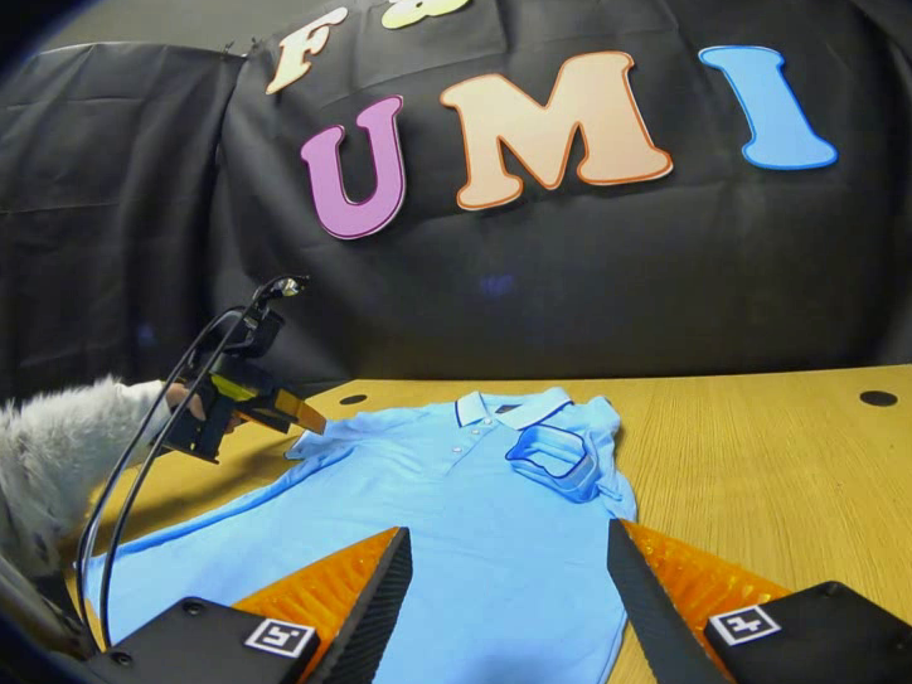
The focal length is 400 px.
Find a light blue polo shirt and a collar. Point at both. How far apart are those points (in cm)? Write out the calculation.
Light blue polo shirt: at (484, 470), depth: about 39.8 cm
Collar: at (473, 407), depth: about 57.4 cm
Gap in the image plane: about 5.6 cm
Depth gap = 57.4 - 39.8 = 17.6 cm
Total distance = sqrt(gap in the image plane^2 + depth gap^2) = sqrt(5.6^2 + 17.6^2) = 18.5 cm
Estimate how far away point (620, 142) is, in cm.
54.8
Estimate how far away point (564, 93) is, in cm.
54.5
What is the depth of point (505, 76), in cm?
56.1
